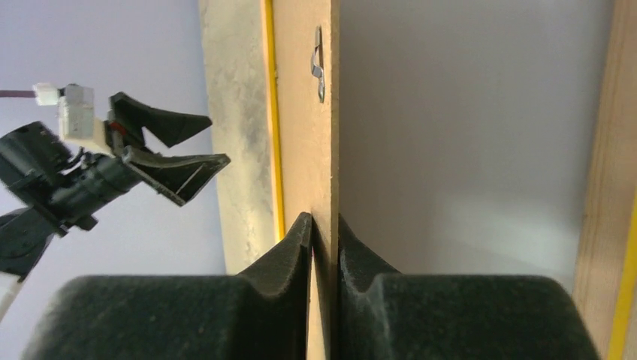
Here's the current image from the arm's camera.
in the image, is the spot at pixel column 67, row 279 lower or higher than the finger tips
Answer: The spot at pixel column 67, row 279 is lower in the image.
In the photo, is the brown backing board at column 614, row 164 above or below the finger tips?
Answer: In the photo, the brown backing board at column 614, row 164 is above the finger tips.
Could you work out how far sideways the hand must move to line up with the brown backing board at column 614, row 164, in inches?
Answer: Maybe 4.9 inches right.
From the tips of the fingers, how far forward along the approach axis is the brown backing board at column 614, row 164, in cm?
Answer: Looks like 1.0 centimeters.
